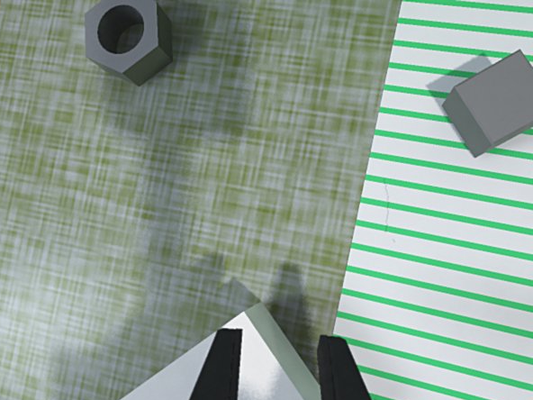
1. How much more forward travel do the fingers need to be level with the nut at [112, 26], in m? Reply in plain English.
Projected onto the approach axis, the distance from the fingertips to the nut at [112, 26] comes to 0.124 m.
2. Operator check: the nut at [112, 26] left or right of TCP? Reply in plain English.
Aligning the TCP with the nut at [112, 26] requires a shift to the left.
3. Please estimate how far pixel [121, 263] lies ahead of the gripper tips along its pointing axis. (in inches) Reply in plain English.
The gripper's remaining advance to be level with pixel [121, 263] is 2.7 in.
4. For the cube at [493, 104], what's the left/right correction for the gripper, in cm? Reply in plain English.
The side offset from the fingertips to the cube at [493, 104] works out to 6.9 cm right.
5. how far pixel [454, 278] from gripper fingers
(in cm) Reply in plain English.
The gap between the jaw tips and pixel [454, 278] is about 8.4 cm.
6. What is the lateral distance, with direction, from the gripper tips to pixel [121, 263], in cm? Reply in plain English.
To line the gripper up with pixel [121, 263], it needs to move 6.7 cm left.
